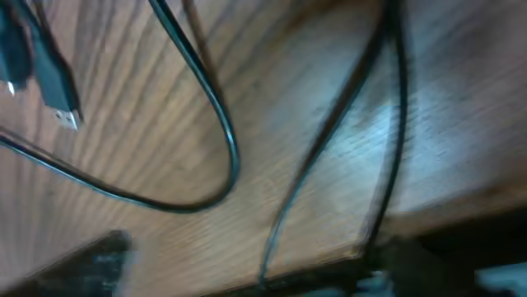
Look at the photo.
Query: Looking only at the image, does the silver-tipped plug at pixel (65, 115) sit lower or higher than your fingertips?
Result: Higher.
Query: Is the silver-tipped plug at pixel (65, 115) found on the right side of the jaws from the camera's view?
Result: No.
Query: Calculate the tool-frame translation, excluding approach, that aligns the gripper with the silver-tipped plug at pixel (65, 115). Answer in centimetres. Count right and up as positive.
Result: -10.7, 2.6
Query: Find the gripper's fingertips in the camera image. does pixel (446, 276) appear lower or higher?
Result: Lower.
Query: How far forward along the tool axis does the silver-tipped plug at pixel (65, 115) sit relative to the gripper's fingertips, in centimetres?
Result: 6.6
